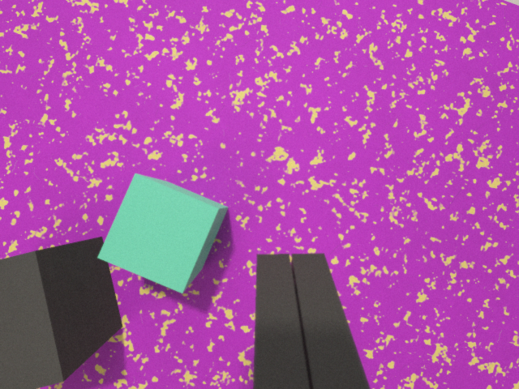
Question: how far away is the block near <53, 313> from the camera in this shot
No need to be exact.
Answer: 11 centimeters

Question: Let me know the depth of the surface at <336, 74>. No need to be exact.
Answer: 16 centimeters

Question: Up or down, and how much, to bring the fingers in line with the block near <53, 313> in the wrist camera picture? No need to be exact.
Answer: down: 2 centimeters

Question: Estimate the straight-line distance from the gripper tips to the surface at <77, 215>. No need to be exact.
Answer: 14 centimeters

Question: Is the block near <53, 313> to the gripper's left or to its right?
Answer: left

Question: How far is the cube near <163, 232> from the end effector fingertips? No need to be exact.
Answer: 6 centimeters

